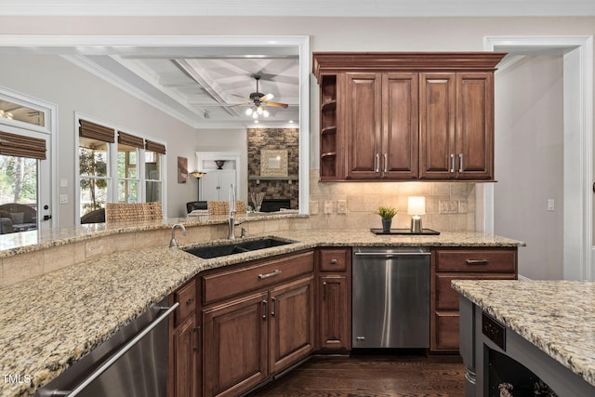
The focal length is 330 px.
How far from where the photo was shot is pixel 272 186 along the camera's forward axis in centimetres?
871

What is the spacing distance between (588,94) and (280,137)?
6.62 meters

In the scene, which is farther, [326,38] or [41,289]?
[326,38]

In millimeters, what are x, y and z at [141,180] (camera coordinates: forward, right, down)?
(6164, -2920, -331)

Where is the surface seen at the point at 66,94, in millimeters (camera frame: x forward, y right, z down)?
(4270, -3001, -1353)

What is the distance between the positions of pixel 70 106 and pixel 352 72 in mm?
3789

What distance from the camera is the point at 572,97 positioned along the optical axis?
120 inches

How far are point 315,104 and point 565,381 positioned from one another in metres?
2.80

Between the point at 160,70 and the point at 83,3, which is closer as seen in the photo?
the point at 83,3

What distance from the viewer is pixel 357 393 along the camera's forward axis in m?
2.11

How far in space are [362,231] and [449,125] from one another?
3.92 ft

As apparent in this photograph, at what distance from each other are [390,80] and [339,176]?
93 centimetres

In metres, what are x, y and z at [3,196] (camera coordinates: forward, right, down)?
(3.69, -3.30, -0.02)

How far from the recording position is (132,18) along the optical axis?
3037 millimetres

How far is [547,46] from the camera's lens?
10.0 feet

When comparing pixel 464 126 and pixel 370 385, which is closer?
pixel 370 385

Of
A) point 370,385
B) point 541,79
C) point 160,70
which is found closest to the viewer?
point 370,385

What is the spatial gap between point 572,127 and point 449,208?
1314mm

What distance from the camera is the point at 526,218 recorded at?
399 cm

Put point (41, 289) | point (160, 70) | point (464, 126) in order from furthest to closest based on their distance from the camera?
1. point (160, 70)
2. point (464, 126)
3. point (41, 289)

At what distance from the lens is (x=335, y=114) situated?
3.06m

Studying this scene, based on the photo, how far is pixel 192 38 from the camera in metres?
3.05

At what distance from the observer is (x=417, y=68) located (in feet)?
9.29
